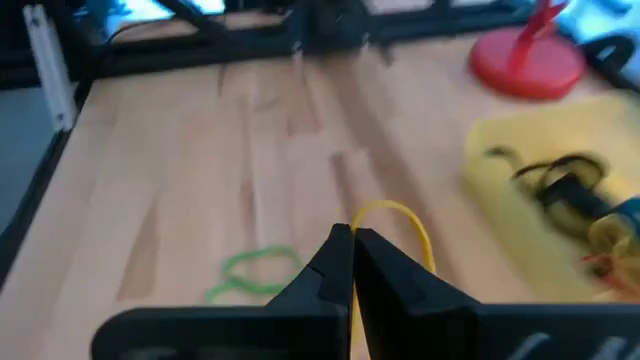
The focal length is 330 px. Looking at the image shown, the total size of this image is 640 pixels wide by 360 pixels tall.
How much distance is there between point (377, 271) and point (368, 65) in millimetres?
460

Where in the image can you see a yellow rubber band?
(394, 225)

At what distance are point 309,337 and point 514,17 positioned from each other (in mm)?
662

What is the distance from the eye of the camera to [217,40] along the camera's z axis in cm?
48.1

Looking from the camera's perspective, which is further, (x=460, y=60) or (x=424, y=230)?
(x=460, y=60)

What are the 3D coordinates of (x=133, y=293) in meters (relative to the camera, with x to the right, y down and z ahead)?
(-0.168, 0.096, 0.279)

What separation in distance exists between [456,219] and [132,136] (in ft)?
1.28

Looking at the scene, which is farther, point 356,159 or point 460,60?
point 460,60

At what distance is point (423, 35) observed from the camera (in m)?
0.53

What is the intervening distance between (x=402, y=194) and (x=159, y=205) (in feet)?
0.83

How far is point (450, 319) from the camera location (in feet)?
0.14

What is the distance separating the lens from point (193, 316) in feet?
0.11

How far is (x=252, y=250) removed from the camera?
30.3cm

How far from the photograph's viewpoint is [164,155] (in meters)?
0.38

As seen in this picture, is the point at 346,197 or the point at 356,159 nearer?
the point at 346,197

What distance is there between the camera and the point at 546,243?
30.2 centimetres

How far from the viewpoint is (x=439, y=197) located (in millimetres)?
337

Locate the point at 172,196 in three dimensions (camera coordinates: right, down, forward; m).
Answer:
(-0.163, 0.014, 0.343)
